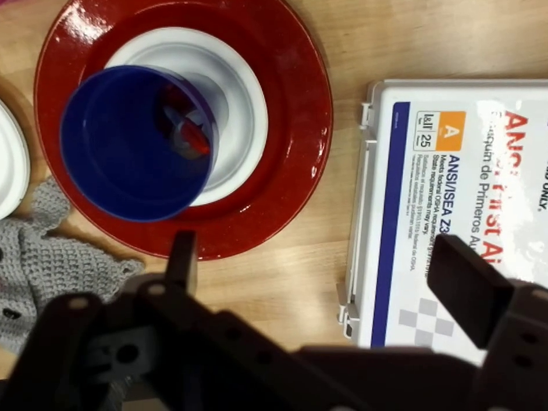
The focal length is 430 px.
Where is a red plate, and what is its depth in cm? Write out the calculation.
Location: (103, 19)
Endpoints: (38, 126), (331, 126)
Span in the image = 331 − 38 = 293 px
Actual span ≈ 25.3 cm
Distance from the camera = focal length × actual span ÷ span in the image = 430 × 25.3 ÷ 293 = 37.1 cm
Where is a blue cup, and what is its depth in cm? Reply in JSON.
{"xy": [139, 133], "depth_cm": 33.2}
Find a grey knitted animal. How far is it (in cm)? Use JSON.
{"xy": [18, 266], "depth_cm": 42.6}
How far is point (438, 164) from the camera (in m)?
0.30
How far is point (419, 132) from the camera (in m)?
0.30
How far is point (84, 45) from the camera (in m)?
0.35
